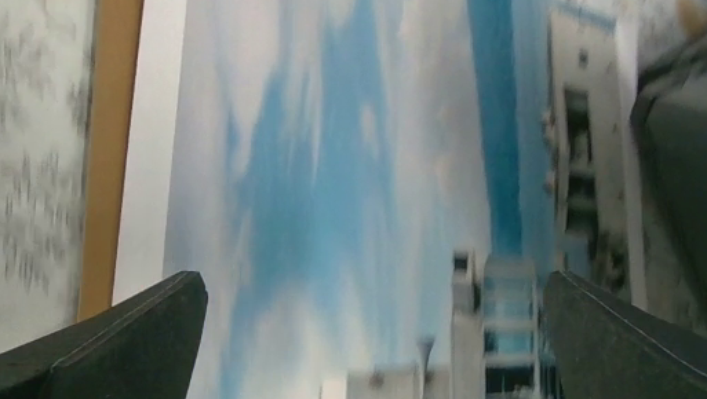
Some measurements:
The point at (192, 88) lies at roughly 213 millimetres from the camera.
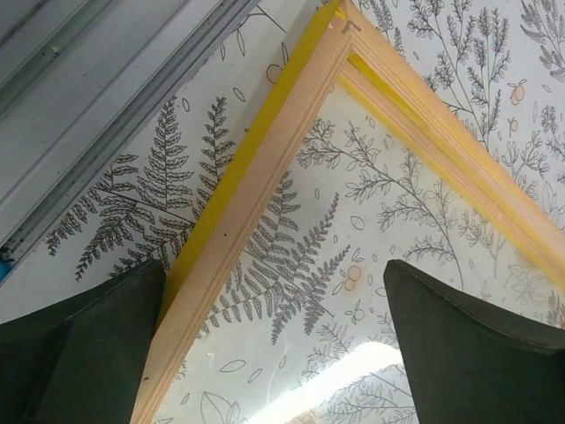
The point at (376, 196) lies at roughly 198 millimetres from the camera.
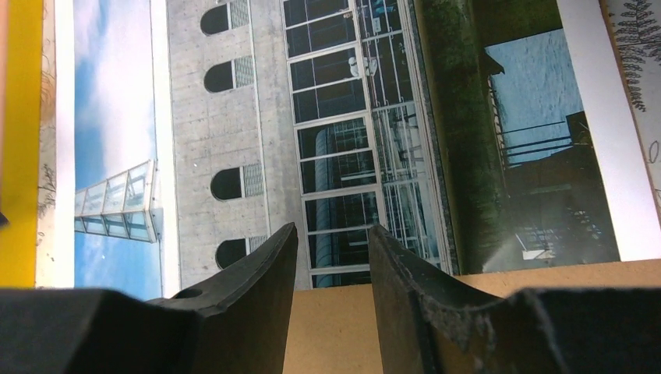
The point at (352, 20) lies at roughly 168 millimetres from the camera.
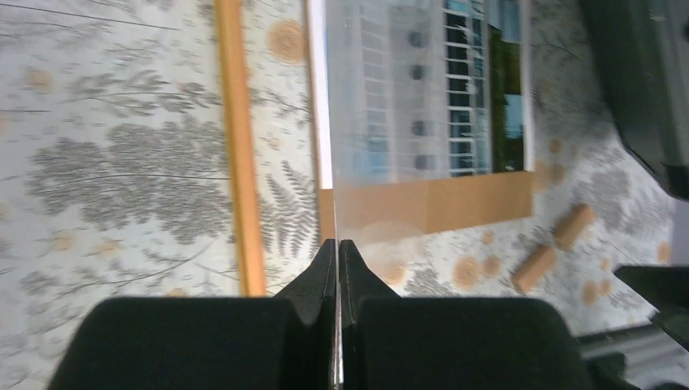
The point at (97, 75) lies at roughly 262 millimetres from the camera.
